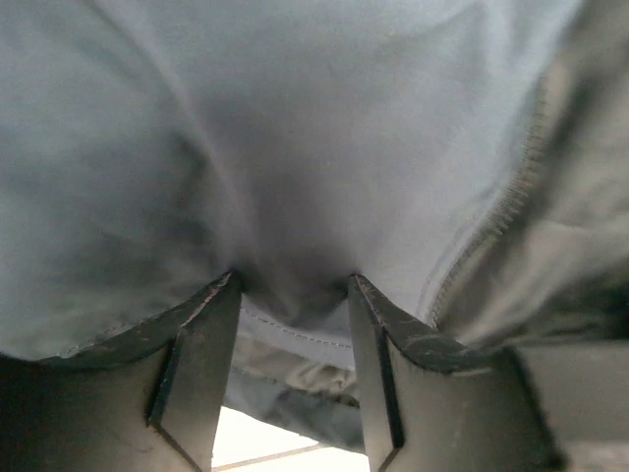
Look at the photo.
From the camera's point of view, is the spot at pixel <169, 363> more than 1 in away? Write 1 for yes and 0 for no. 1
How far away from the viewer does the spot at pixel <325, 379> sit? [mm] ~188 mm
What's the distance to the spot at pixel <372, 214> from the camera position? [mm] ~135 mm
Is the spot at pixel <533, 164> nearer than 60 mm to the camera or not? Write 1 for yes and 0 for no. 0
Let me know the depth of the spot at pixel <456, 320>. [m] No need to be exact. ~0.17 m
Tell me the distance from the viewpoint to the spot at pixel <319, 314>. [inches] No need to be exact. ~6 in
